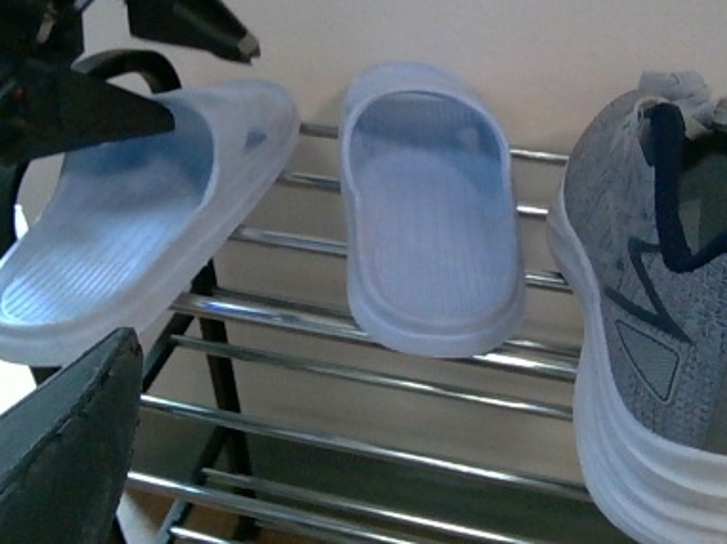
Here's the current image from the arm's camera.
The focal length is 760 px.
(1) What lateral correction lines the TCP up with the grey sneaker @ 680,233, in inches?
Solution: 3.3in to the right
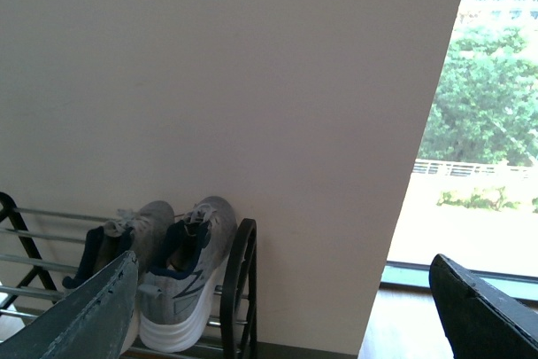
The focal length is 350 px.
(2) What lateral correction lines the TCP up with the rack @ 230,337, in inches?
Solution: 1.7in to the left
